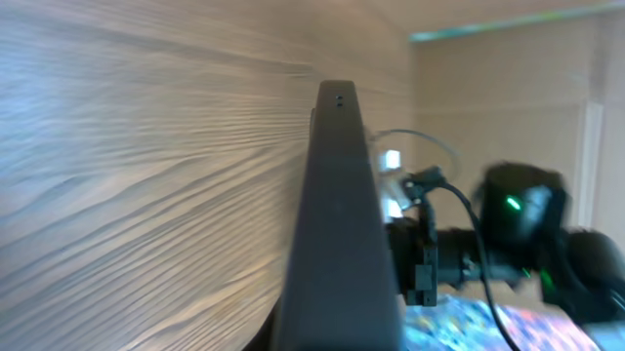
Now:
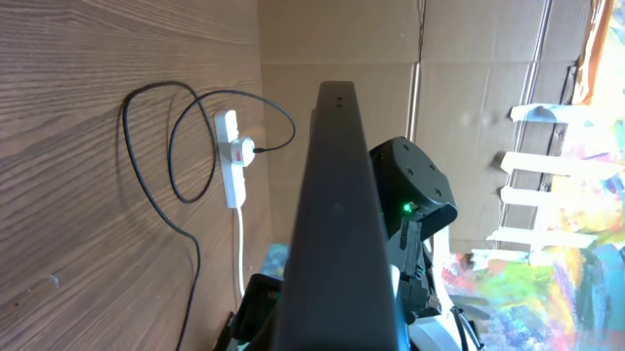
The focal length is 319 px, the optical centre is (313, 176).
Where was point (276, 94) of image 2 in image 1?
[427, 139]
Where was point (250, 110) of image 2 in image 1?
[404, 153]
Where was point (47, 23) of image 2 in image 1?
[302, 82]
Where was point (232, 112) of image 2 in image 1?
[395, 152]
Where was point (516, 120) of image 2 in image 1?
out of view
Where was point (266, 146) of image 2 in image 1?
hidden
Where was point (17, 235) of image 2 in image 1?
[276, 219]
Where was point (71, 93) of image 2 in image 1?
[307, 127]
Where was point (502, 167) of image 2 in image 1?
out of view
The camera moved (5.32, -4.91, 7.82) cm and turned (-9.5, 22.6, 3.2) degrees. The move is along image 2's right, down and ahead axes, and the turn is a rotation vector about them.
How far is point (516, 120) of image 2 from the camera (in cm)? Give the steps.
Same point in image 1: out of view, so can't triangulate
Depth ≈ 88.8 cm
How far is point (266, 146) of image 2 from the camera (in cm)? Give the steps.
Same point in image 1: hidden, so can't triangulate
Depth ≈ 98.4 cm
